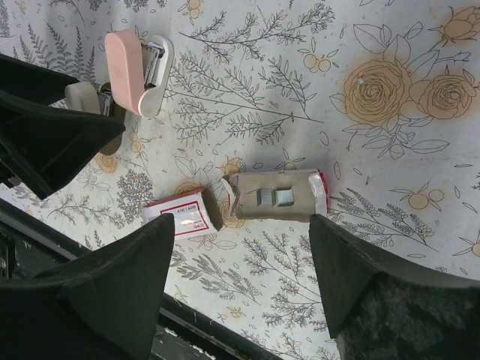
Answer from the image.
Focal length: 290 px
Tell me the width of the pink stapler at (139,85) in the real world. In metres, please.
0.05 m
What's the distance from my viewpoint to the pink stapler at (139,85) (metres)?
0.23 m
